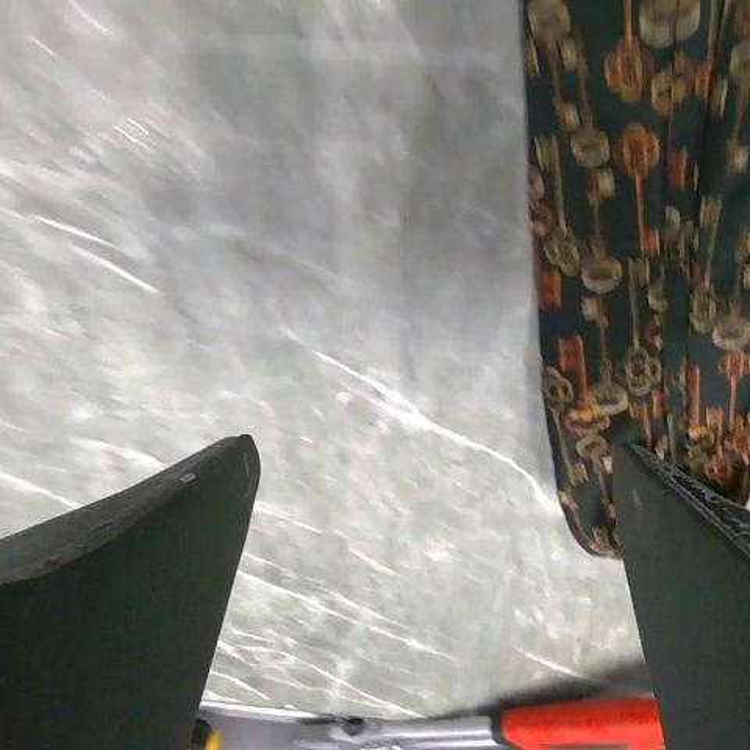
**Question:** Ignoring left-right and up-down, how far ahead of the fingers along the gripper's axis is the fabric at pixel (667,78) in inches?
**Answer:** around 2.7 in

**Question:** In which lateral direction, left or right, does the fabric at pixel (667,78) sit relative to the gripper?
**Answer:** right

